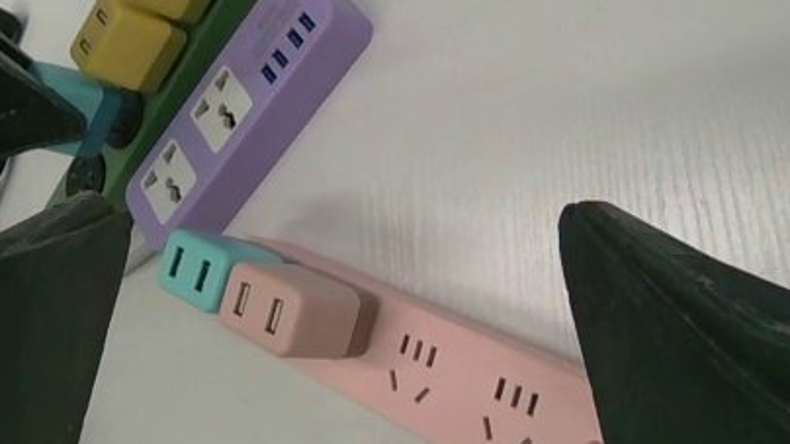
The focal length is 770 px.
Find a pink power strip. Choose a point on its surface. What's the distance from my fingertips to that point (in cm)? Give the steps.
Where the fingertips would meet: pixel (339, 215), depth ≈ 14.9 cm
Pink power strip: pixel (495, 399), depth ≈ 26.1 cm
Forward = object depth - fingertip depth = 26.1 - 14.9 = 11.2 cm
Right of the fingertips ≈ 5.1 cm
Down from the fingertips ≈ 7.7 cm
Straight-line distance = √(forward² + right² + down²) = √(11.2² + 5.1² + 7.7²) = 14.5 cm
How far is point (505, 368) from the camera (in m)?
0.261
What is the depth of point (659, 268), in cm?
10.3
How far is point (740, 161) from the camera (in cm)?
25.6
